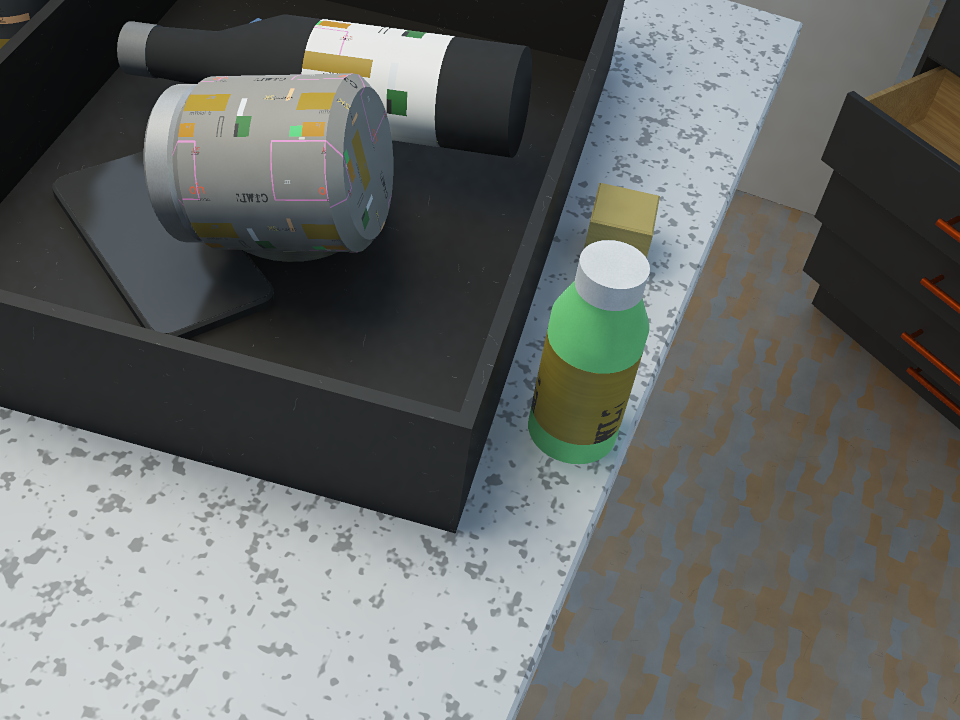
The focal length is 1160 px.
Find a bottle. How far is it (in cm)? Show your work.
Pixel: (396, 63)
Endpoints: (117, 44), (528, 103)
Apparent size = √((528 - 117)² + (103 - 44)²) = 415 px
True size ≈ 23.5 cm
Distance = focal length × true size / apparent size = 1160 × 23.5 / 415 = 65.7 cm
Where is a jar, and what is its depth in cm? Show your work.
Pixel: (271, 162)
Endpoints: (144, 162), (392, 162)
Apparent size = 392 - 144 = 248 px
True size ≈ 11.7 cm
Distance = focal length × true size / apparent size = 1160 × 11.7 / 248 = 54.7 cm
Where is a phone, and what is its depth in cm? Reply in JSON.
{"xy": [155, 260], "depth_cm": 60.3}
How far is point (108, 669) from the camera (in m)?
0.462
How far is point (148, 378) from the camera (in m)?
0.498
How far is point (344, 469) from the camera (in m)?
0.509
